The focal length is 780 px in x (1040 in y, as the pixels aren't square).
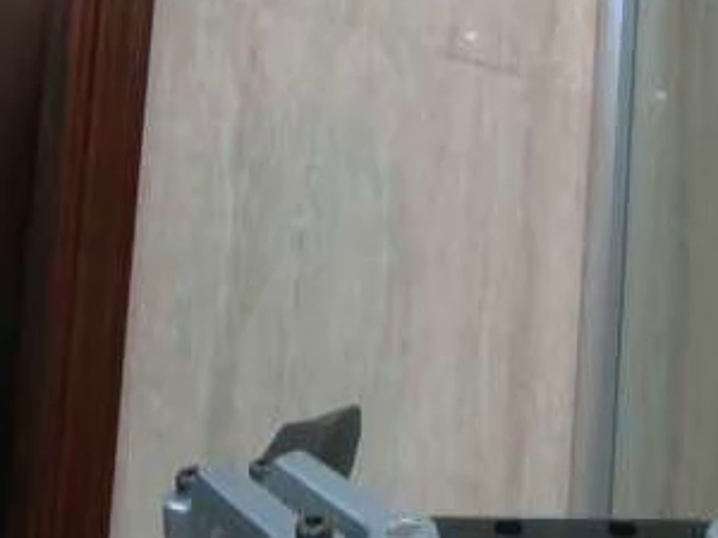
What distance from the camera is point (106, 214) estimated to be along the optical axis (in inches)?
26.94

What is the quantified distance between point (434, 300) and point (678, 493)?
30.0 cm

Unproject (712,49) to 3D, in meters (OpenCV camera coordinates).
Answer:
(0.384, -0.179, 0.788)

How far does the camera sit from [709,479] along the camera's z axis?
29.86 inches

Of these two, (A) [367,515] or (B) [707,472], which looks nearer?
(A) [367,515]

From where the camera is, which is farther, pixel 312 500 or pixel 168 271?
pixel 168 271

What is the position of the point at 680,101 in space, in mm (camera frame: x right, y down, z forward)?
(362, -141, 825)

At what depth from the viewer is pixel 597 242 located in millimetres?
882

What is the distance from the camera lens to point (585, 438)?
87.9 cm

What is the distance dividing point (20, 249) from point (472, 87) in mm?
439

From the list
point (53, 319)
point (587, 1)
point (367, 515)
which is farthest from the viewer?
point (587, 1)

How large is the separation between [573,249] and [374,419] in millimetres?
277

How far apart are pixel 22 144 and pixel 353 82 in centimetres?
29.4

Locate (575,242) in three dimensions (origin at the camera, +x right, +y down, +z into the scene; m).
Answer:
(0.254, -0.023, 0.888)

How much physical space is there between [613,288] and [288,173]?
38.6 centimetres

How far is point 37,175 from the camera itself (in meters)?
0.729

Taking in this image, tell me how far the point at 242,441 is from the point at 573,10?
1.654 feet

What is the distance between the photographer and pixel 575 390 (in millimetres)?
895

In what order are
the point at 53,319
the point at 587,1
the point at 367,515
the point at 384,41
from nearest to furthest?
1. the point at 367,515
2. the point at 53,319
3. the point at 384,41
4. the point at 587,1

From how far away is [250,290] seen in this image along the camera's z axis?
74.8cm

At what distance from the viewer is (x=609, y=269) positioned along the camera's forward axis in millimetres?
874

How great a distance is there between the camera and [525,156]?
33.71 inches
